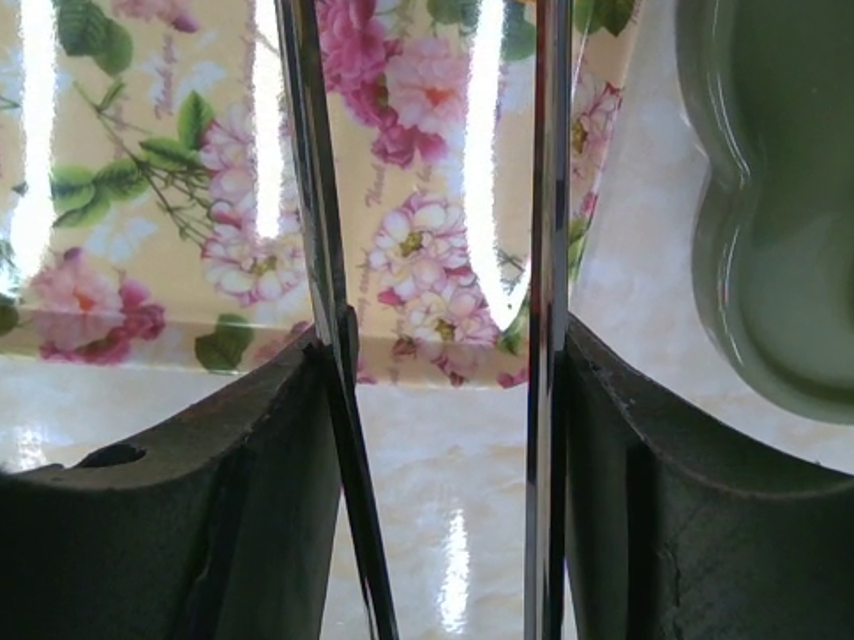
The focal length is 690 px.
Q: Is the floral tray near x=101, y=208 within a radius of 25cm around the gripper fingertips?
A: yes
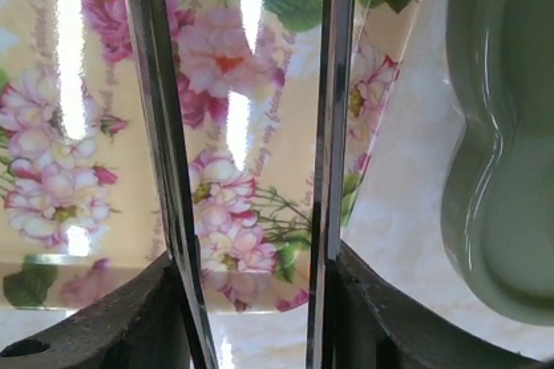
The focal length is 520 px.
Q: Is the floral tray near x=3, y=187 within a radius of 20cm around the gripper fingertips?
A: yes
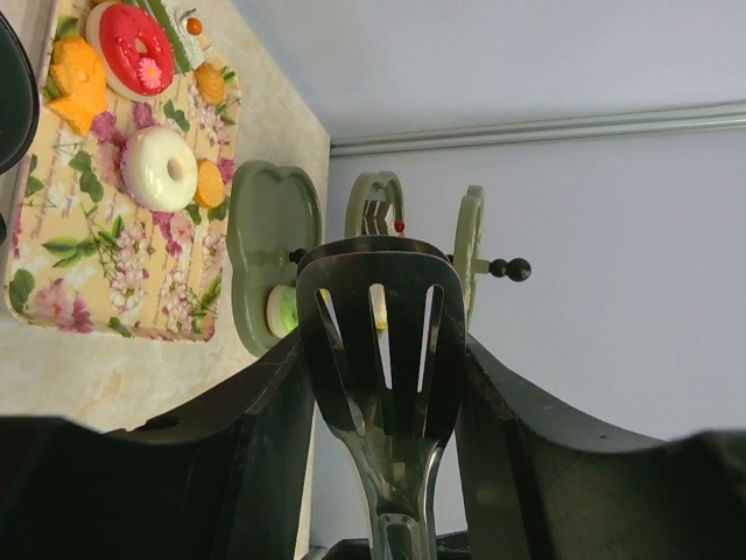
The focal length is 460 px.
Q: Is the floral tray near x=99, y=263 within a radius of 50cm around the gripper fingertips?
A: yes
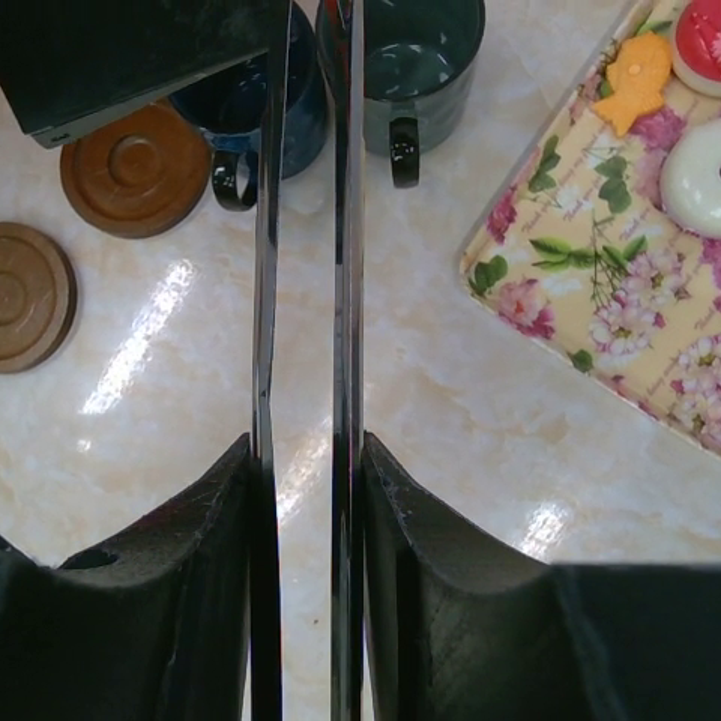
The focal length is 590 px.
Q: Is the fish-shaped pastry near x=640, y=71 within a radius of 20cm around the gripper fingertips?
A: no
